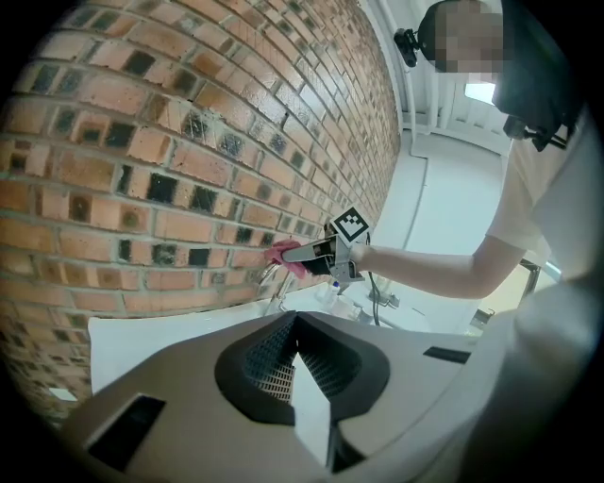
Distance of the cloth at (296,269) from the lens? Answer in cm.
32.0cm
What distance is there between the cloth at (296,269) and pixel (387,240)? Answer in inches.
58.0in
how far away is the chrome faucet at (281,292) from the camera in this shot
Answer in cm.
44.5cm
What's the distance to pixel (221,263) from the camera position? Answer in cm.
32.3cm
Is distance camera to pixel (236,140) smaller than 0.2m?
No
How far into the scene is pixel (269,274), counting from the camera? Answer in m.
0.328m
